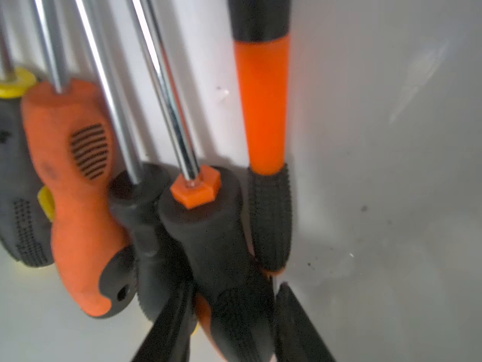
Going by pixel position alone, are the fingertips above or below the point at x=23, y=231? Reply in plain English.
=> The fingertips appear below the point at x=23, y=231 in the picture.
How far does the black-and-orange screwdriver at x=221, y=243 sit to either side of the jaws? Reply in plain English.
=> I need to move sideways to line up with the black-and-orange screwdriver at x=221, y=243, and the move is 0.4 cm left.
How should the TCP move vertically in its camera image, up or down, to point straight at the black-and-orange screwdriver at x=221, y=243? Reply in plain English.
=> For the fingers to point right at the black-and-orange screwdriver at x=221, y=243, the wrist-cam view says move up.
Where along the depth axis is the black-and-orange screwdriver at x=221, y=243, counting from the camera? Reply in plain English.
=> The picture puts the black-and-orange screwdriver at x=221, y=243 at a depth of 7.8 cm.
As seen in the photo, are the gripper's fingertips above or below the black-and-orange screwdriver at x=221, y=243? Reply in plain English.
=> In the photo, the gripper's fingertips are below the black-and-orange screwdriver at x=221, y=243.
